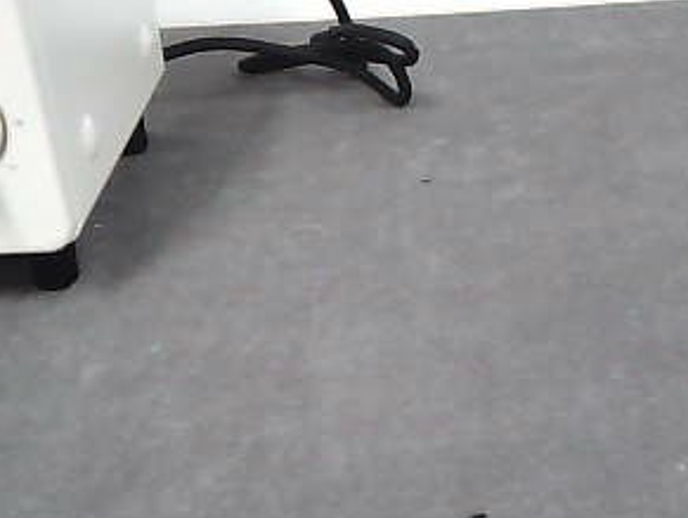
Please tell me the depth of pixel [339, 308] as seen from the camera.
[1] 0.422 meters [2] 0.272 meters
[1] 0.422 meters

Please tell me the depth of pixel [464, 256] as seen from the camera.
[1] 0.456 meters [2] 0.753 meters
[1] 0.456 meters

Please tell me the depth of pixel [327, 332] as seen from the camera.
[1] 1.304 meters [2] 0.728 meters [3] 0.406 meters
[3] 0.406 meters

Please tell me the depth of pixel [596, 15] as seen from the camera.
[1] 0.358 meters [2] 0.246 meters [3] 0.761 meters [4] 0.522 meters
[3] 0.761 meters

